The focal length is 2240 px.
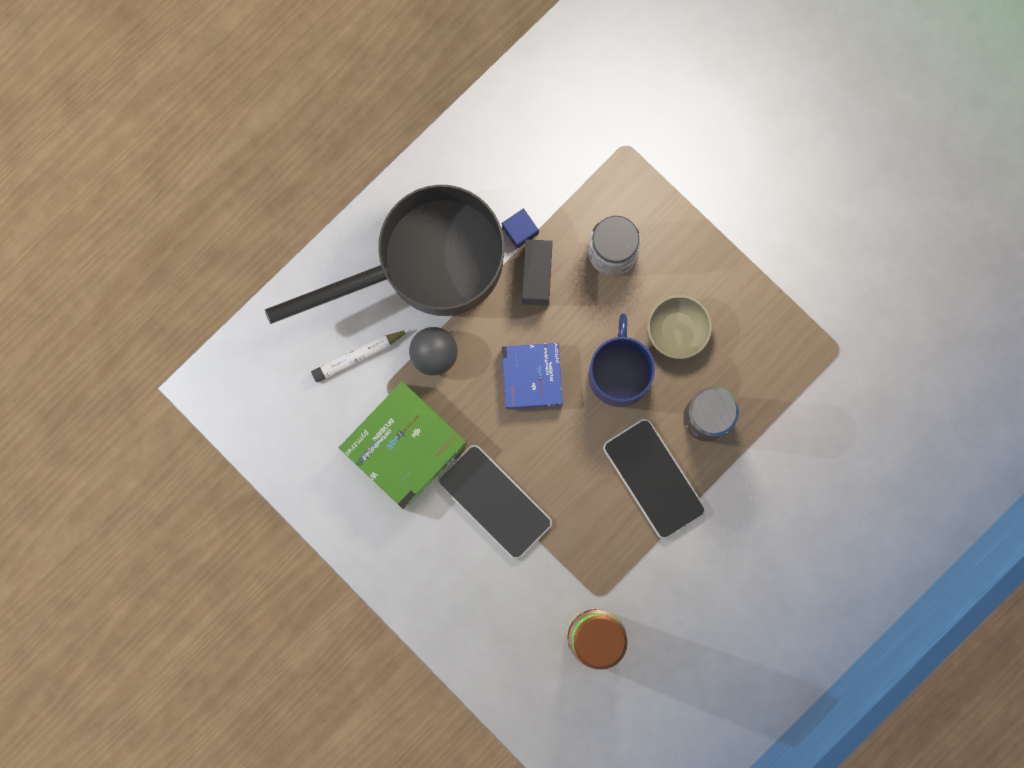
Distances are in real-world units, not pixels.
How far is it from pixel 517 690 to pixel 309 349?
0.549 m

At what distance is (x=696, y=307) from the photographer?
3072 mm

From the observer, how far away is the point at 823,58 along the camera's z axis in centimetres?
312.3

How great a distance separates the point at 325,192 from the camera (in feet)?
12.910

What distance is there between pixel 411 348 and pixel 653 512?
0.399 meters

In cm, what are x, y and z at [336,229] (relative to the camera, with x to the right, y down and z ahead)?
(-24.4, -21.5, 310.9)

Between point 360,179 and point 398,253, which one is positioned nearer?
point 398,253

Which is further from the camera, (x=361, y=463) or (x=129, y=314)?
(x=129, y=314)

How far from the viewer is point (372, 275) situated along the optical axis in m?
3.002

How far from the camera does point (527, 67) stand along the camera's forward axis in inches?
123.09

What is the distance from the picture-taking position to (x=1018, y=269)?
10.151 ft

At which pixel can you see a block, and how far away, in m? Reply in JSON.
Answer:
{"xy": [520, 228], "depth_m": 3.066}

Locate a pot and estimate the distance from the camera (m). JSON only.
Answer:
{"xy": [426, 255], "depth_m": 3.098}

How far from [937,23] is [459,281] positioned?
2.494ft

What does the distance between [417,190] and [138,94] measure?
1.109 metres

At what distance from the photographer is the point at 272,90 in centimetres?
395.2

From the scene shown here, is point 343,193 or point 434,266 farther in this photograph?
point 343,193

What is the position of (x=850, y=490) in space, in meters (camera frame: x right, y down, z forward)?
(0.465, 0.146, 3.069)

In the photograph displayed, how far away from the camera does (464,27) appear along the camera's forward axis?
3.959 m
